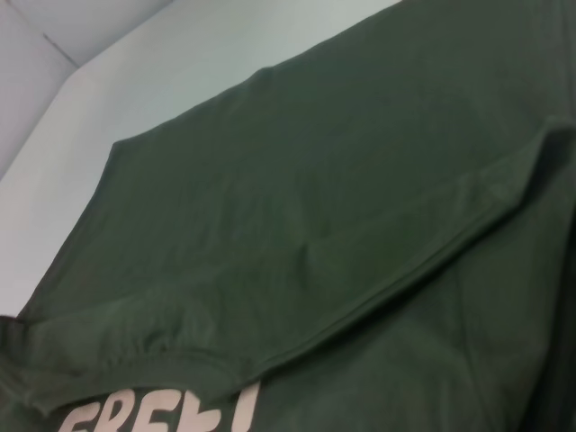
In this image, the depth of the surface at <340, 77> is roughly 46 cm.
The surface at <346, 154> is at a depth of 38 cm.
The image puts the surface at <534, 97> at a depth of 31 cm.
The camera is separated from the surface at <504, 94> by 33 cm.
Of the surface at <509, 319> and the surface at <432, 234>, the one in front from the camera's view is the surface at <509, 319>.
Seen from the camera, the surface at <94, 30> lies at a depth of 107 cm.
